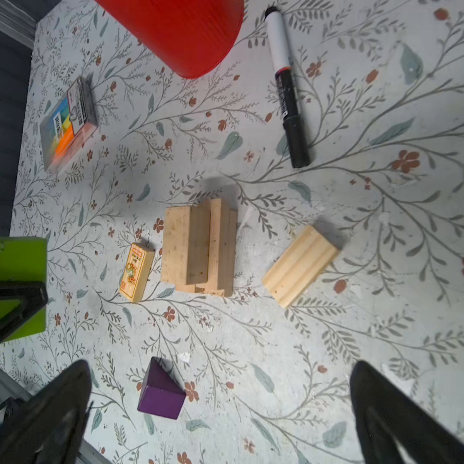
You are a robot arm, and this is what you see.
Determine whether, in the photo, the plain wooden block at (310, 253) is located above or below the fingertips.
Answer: above
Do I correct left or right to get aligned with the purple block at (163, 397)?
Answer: left
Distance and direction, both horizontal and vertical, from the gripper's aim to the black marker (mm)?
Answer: 51 mm right, then 138 mm up
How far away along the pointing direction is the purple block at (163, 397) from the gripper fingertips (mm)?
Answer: approx. 97 mm
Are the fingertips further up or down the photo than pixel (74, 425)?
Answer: up
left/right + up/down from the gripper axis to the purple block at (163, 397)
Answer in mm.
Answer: 55 mm left, then 170 mm down
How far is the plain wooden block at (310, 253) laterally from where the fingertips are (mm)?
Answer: 69 mm right
